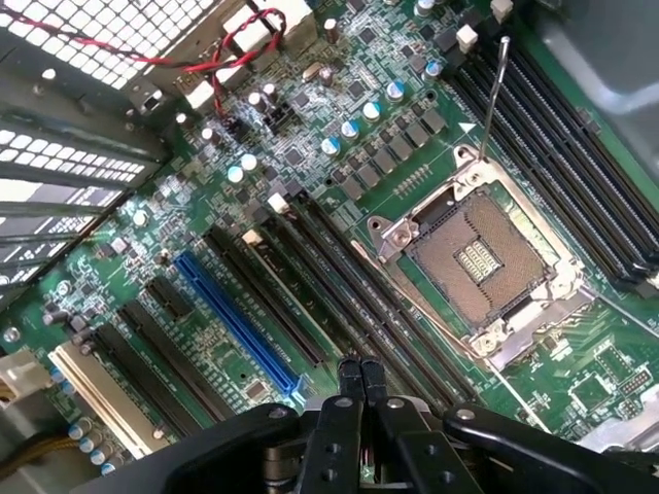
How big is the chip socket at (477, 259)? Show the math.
Physical size ≈ 5.7 cm
Edge pixels: (443, 218), (516, 304)
Size in the image = sqrt((516 - 443)^2 + (304 - 218)^2) = 113 px
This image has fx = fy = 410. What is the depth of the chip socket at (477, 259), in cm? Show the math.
Depth = focal length * physical size / size in the image = 410 * 5.7 / 113 = 20.7 cm
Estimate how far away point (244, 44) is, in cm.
17.7
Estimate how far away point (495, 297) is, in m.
0.205
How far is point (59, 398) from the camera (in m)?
0.225
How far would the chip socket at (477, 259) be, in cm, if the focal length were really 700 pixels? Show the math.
Depth = focal length * physical size / size in the image = 700 * 5.7 / 113 = 35.3 cm
